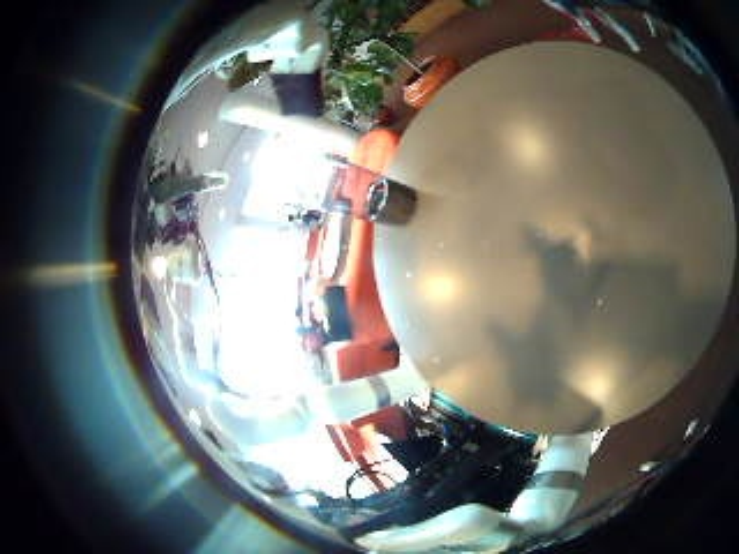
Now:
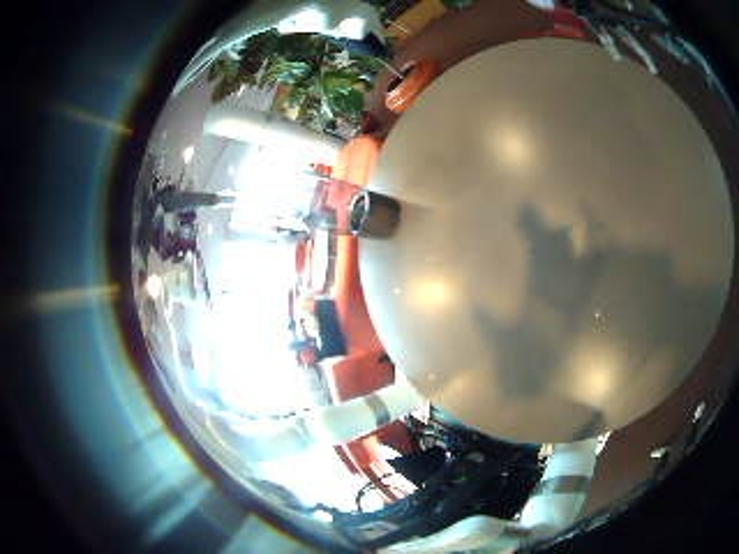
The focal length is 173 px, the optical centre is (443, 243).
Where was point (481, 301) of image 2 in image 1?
[491, 291]
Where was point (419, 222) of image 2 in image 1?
[434, 211]
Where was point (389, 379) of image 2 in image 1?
[392, 365]
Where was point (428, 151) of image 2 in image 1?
[447, 145]
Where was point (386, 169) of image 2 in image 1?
[404, 160]
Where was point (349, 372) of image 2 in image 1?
[353, 357]
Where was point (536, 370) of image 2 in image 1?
[538, 362]
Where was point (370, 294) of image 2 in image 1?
[382, 277]
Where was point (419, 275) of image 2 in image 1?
[431, 264]
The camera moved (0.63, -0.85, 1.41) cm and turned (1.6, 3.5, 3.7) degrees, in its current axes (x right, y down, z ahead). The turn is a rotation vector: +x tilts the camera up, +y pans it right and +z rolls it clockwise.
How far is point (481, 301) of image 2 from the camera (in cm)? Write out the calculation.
In image 1: (491, 291)
Lens distortion: small
With the camera's turn undone = (491, 291) rotated by (-1.6, -3.5, -3.7) degrees = (483, 293)
Disparity in y = 293 - 301 = -8 px, too small to triangulate
Depth by eye ~ 26.4 cm
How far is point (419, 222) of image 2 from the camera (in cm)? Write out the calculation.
In image 1: (434, 211)
Lens distortion: small
With the camera's turn undone = (434, 211) rotated by (-1.6, -3.5, -3.7) degrees = (422, 217)
Disparity in y = 217 - 222 = -5 px, too small to triangulate
Depth by eye ~ 37.3 cm
